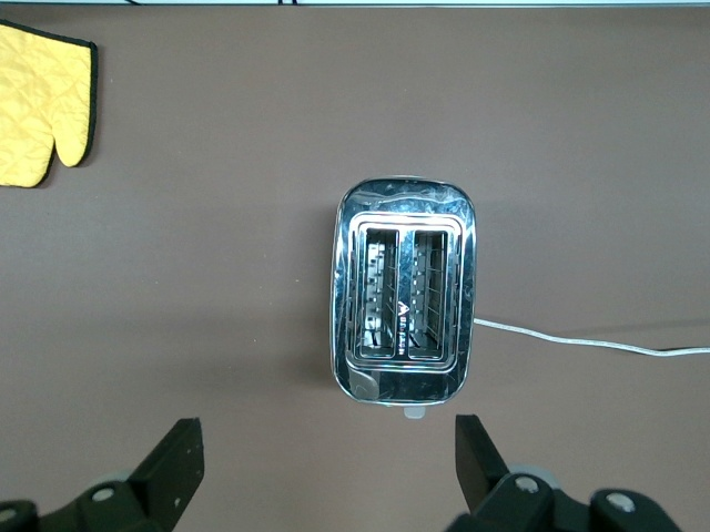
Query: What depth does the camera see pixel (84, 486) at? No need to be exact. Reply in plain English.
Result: 65 cm.
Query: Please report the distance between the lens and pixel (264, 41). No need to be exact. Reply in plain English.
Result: Close to 63 cm.
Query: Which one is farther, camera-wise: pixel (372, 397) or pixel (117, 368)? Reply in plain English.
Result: I think pixel (117, 368).
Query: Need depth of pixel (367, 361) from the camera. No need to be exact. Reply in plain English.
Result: Roughly 47 cm from the viewpoint.
